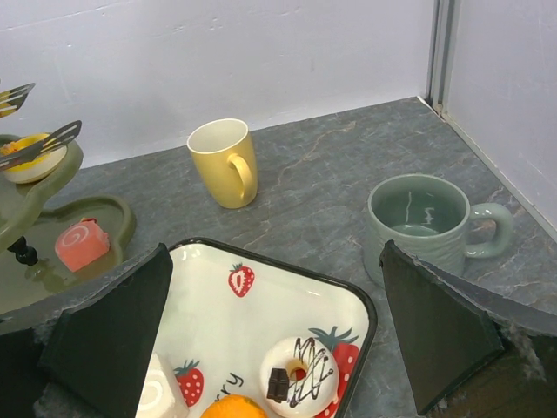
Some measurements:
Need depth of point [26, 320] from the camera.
~7.4 cm
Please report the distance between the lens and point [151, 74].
~62.2 cm
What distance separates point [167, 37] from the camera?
~58.8 cm
